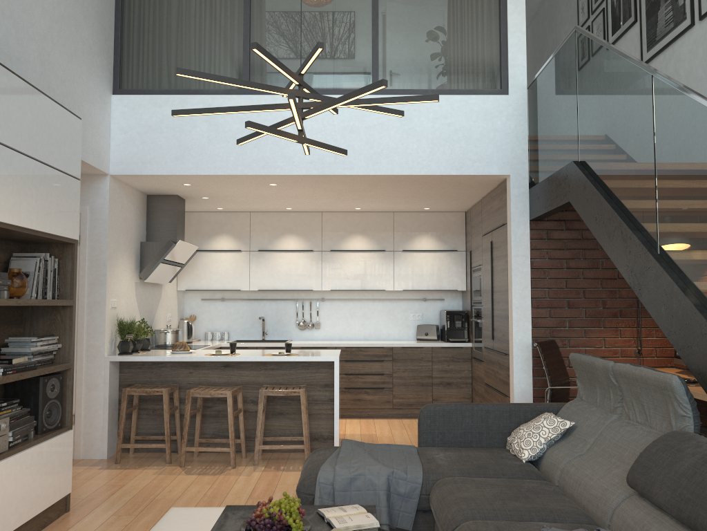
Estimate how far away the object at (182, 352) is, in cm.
554.3
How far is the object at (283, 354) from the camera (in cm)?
533.8
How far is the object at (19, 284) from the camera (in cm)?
344.7
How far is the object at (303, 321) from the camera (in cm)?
754.8
